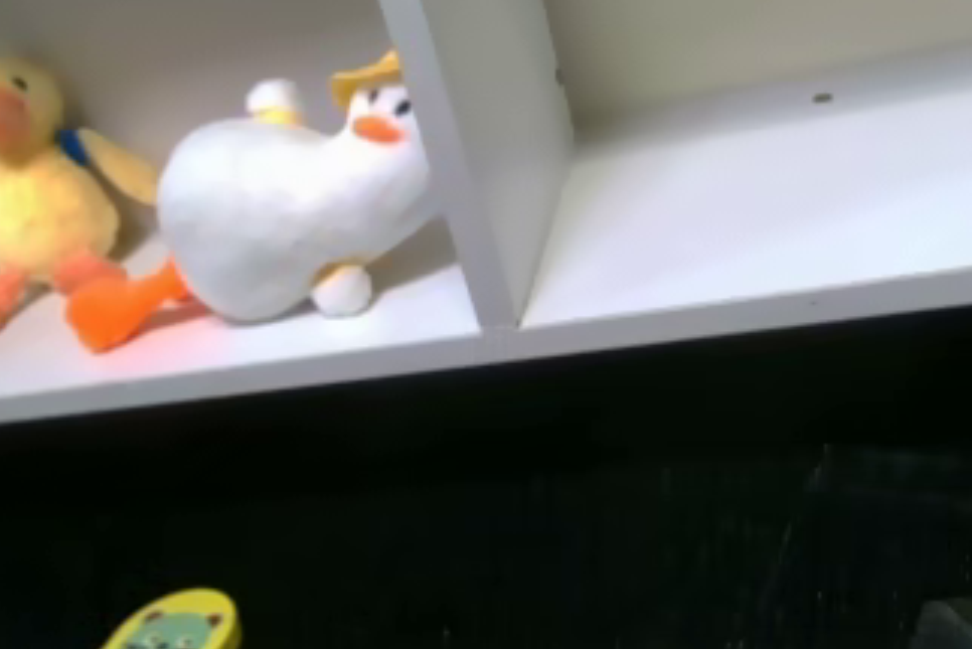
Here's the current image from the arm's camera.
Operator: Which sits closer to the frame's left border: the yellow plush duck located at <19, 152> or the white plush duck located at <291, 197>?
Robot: The yellow plush duck
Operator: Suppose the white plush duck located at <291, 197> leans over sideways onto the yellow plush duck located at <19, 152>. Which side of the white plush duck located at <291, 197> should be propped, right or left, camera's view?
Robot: Left
